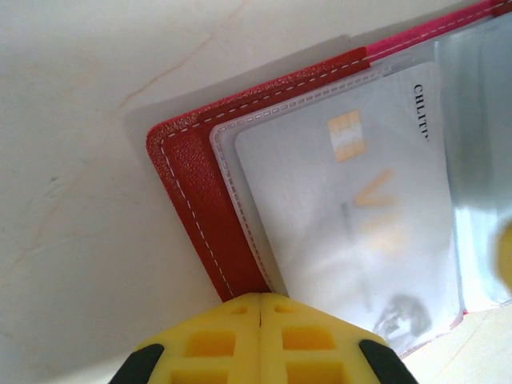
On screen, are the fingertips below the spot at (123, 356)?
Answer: no
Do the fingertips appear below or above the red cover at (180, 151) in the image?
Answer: below
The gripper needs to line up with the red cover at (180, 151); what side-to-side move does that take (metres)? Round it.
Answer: left by 0.02 metres
